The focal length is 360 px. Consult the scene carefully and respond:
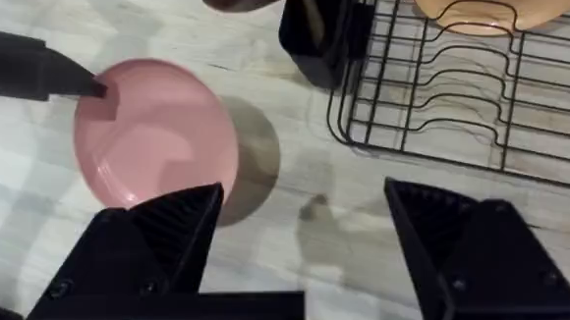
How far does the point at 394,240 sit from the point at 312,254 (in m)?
0.10

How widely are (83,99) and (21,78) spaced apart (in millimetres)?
71

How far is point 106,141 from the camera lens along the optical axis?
0.39m

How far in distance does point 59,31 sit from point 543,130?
65.4cm

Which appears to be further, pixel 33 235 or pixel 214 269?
pixel 33 235

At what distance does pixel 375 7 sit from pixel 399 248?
0.944 feet

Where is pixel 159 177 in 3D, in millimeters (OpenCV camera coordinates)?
(-133, 18, 389)

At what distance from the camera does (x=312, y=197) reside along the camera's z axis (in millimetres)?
435

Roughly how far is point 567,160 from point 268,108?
0.35 meters

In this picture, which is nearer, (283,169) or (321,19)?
(321,19)

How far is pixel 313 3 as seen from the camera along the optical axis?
341 millimetres

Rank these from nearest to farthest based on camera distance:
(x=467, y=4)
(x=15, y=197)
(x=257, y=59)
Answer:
1. (x=467, y=4)
2. (x=257, y=59)
3. (x=15, y=197)

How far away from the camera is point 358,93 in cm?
43.9

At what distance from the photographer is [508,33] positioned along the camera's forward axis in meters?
0.40

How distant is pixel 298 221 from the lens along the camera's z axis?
435 millimetres

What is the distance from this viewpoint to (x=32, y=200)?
0.51 metres

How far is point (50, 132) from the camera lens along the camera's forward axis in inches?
20.25

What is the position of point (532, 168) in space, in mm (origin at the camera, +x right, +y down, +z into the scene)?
(277, 9, 392)

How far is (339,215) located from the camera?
42.6 cm

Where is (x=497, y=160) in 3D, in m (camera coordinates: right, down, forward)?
(0.243, 0.001, 0.400)

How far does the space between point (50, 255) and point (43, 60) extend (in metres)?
0.31

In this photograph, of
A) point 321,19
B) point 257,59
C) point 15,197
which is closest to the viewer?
point 321,19

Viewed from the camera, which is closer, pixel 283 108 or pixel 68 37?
pixel 283 108
